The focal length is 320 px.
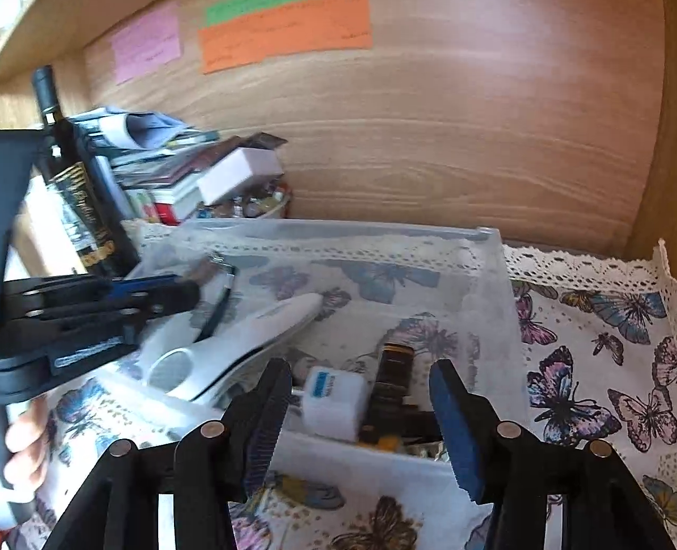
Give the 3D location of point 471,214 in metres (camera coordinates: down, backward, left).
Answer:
(-0.069, -0.338, -0.147)

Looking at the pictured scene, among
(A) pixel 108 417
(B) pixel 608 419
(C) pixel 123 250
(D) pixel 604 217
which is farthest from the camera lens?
(C) pixel 123 250

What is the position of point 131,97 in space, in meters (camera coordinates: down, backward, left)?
(-0.269, -0.360, 0.314)

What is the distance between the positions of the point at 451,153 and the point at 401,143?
0.053 m

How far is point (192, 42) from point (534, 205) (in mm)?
450

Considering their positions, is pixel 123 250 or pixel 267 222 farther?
pixel 123 250

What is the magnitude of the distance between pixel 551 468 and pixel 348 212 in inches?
13.84

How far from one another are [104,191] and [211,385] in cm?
27.1

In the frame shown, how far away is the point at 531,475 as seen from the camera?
5.2cm

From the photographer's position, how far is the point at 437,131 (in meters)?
0.297

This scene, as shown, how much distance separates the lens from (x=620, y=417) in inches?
5.48

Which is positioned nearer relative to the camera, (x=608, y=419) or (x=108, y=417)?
(x=608, y=419)

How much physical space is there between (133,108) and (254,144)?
0.835 ft

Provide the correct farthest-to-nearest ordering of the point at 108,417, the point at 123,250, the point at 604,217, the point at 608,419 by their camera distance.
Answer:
1. the point at 123,250
2. the point at 604,217
3. the point at 108,417
4. the point at 608,419

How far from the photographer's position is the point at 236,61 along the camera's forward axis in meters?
0.304

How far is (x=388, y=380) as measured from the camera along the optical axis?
0.627 feet

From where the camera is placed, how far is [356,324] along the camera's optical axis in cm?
24.8

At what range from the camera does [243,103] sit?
1.107 feet

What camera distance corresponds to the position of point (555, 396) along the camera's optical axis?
0.553 ft

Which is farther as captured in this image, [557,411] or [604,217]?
[604,217]

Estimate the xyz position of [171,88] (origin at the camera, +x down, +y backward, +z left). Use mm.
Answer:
(-251, -342, 228)

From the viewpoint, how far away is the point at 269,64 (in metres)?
0.300

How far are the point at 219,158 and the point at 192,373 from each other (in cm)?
23.0
